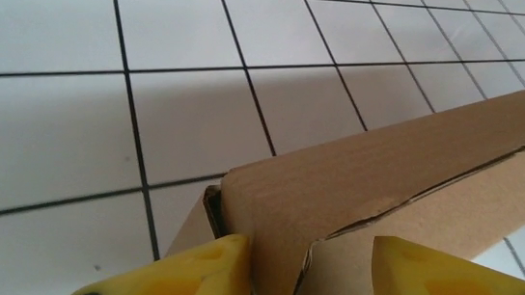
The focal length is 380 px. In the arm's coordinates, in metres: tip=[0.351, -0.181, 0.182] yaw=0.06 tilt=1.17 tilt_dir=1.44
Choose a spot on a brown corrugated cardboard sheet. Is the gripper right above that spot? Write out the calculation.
Brown corrugated cardboard sheet: at (376, 190)
Going straight down, the gripper lands at: (312, 253)
Offset right in the image ≈ 0.015 m
Offset up in the image ≈ 0.016 m
Image right, in the arm's axes = (cos(yaw), sin(yaw)) = (cos(0.06), sin(0.06)) = (0.998, 0.060)
Image up, in the arm's axes = (-sin(yaw), cos(yaw)) = (-0.060, 0.998)
Move = offset right * image right + offset up * image up = 0.015 * (0.998, 0.060) + 0.016 * (-0.060, 0.998) = (0.014, 0.017) m
New position = tip + move = (0.351, -0.181) + (0.014, 0.017) = (0.365, -0.164) m
Distance to move = sqrt(0.014^2 + 0.017^2) = 0.022 m
Lined up (within 0.02 m)? 0.022 >= 0.02, so no
